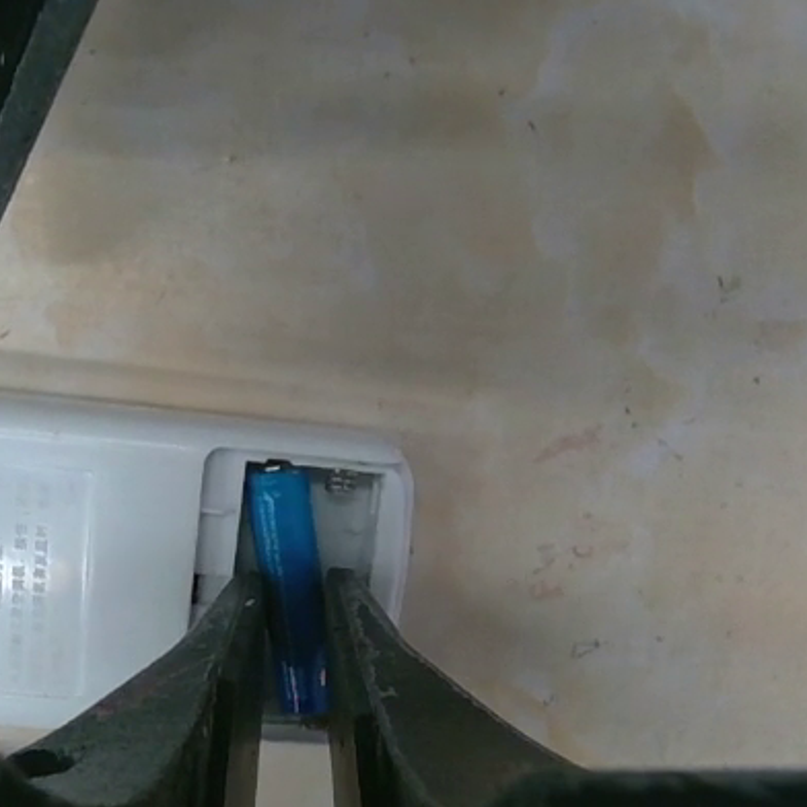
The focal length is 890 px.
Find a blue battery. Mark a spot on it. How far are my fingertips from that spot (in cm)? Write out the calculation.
Where the fingertips would meet: pixel (293, 594), depth ≈ 14.9 cm
Blue battery: pixel (276, 486), depth ≈ 14.0 cm
Ahead = object depth − fingertip depth = 14.0 − 14.9 = -0.9 cm
Right of the fingertips ≈ -0.2 cm
Down from the fingertips ≈ -1.8 cm
Straight-line distance = √(ahead² + right² + down²) = √((-0.9)² + (-0.2)² + (-1.8)²) = 2.0 cm
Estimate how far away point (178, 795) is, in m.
0.065
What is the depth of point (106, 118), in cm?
13.8
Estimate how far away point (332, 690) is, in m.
0.132
